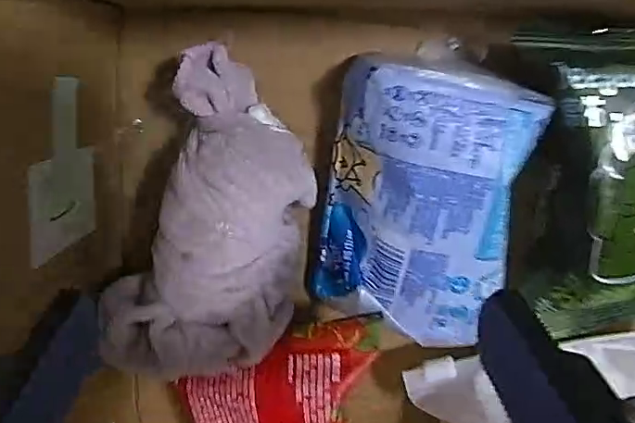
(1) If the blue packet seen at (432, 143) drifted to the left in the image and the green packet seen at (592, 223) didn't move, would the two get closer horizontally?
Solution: no
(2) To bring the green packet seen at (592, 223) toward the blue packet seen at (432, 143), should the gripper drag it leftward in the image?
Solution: yes
